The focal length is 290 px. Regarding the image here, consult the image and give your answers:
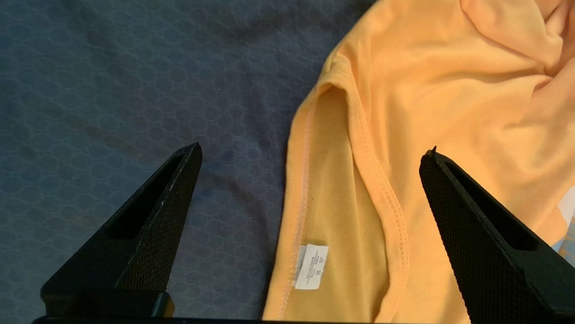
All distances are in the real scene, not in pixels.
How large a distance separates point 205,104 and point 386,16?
10.0cm

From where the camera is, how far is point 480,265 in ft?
0.255

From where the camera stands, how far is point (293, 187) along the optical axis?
0.458ft

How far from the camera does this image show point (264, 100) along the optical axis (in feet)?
0.507

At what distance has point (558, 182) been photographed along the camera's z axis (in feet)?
0.641

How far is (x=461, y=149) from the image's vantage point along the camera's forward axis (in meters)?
0.165

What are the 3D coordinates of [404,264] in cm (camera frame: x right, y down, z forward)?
(6.6, 5.5, 16.5)

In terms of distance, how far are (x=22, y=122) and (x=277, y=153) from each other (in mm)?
115

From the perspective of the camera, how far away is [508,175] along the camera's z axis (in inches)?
7.12

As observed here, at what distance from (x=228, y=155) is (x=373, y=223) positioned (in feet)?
0.278

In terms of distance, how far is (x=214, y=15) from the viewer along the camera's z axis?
14.4 cm

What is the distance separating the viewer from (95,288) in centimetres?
6.1

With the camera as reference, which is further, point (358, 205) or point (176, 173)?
point (358, 205)

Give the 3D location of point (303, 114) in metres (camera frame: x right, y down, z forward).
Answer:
(0.008, -0.026, 0.145)

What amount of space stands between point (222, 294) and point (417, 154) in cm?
12.9

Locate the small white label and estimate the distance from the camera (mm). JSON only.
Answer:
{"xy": [311, 266], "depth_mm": 145}

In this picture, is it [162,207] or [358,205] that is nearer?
[162,207]
